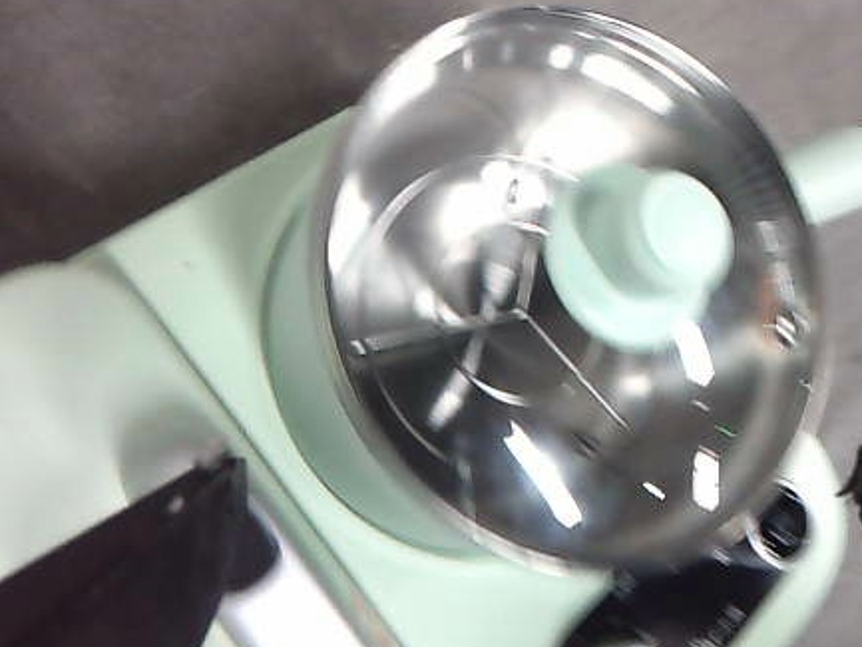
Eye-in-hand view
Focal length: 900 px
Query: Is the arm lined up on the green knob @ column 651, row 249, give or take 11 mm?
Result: no
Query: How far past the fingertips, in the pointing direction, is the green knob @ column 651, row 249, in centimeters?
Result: roughly 9.3 cm
